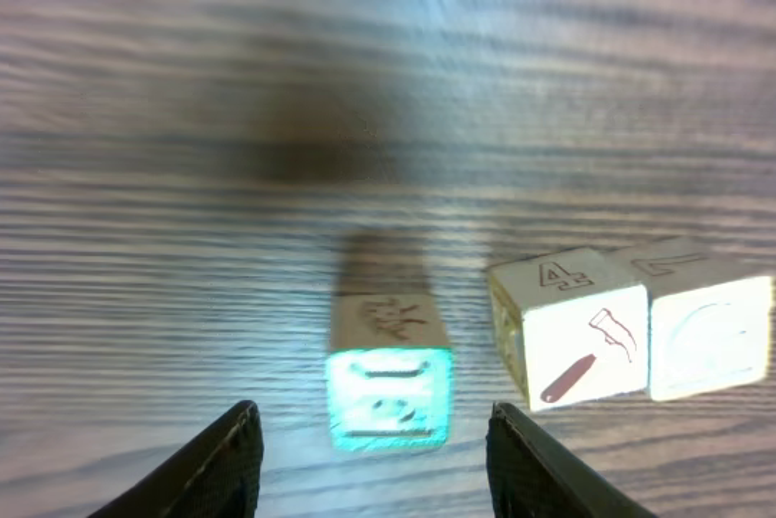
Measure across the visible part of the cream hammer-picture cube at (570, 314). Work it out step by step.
Physical size ≈ 3.9 cm
Edges: (558, 253), (587, 398)
Size in pixels = sqrt((587 - 558)^2 + (398 - 253)^2) = 148 px
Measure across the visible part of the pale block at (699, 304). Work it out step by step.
Physical size ≈ 4.3 cm
Edges: (685, 237), (717, 389)
Size in pixels = sqrt((717 - 685)^2 + (389 - 237)^2) = 155 px
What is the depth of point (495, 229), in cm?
13.2
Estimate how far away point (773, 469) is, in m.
0.168
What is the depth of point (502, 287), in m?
0.124
